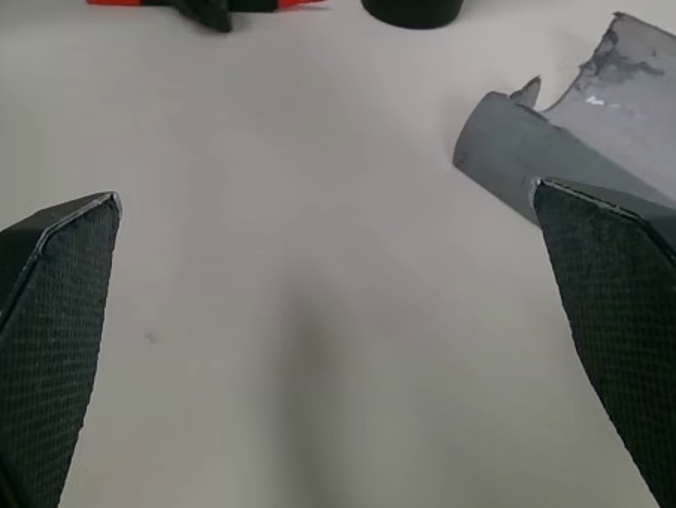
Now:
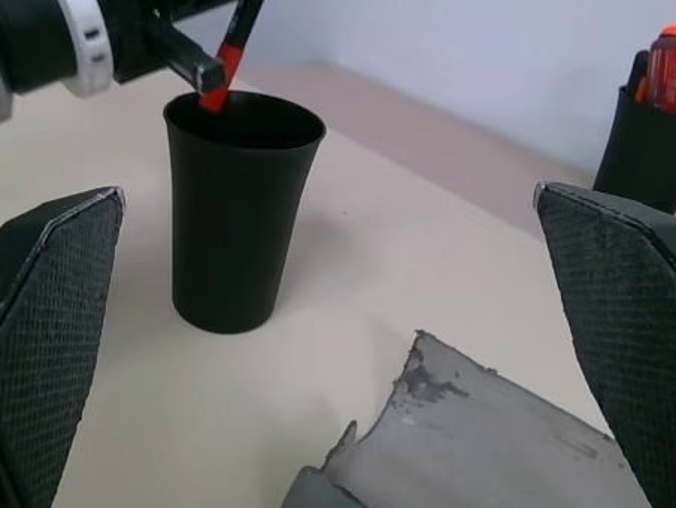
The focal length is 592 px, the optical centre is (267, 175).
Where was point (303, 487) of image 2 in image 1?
[486, 109]
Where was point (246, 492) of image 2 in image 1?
[428, 130]
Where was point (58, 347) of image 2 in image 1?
on the gripper
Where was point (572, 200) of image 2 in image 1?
on the gripper
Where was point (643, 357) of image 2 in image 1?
on the gripper
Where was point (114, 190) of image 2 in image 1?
on the gripper
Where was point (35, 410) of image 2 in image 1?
on the gripper
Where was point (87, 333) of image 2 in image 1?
on the gripper
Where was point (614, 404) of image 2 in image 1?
on the gripper
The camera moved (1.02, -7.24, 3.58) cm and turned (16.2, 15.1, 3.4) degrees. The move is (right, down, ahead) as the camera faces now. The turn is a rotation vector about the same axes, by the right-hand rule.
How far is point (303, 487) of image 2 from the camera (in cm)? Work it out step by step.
Same point in image 1: (486, 109)
Lens distortion: small
Corrected for the turn = (486, 109) rotated by (-16.2, -15.1, -3.4) degrees = (322, 270)
Shift in y = 270 - 487 = -217 px
Pixels from centre = 270 - 175 = 95 px
Depth = (focal length * move down - pixels from centre * move ahead) / shift = (592 * (-7.24) - 95 * 3.58) / (-217) = (-4286.08 - 340.1) / (-217) = -4626.18 / (-217) = 21.3 cm
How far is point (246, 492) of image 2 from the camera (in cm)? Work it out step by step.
Same point in image 1: (428, 130)
Lens distortion: small
Corrected for the turn = (428, 130) rotated by (-16.2, -15.1, -3.4) degrees = (271, 294)
Shift in y = 294 - 492 = -198 px
Pixels from centre = 294 - 175 = 119 px
Depth = (focal length * move down - pixels from centre * move ahead) / shift = (592 * (-7.24) - 119 * 3.58) / (-198) = (-4286.08 - 426.02) / (-198) = -4712.1 / (-198) = 23.8 cm
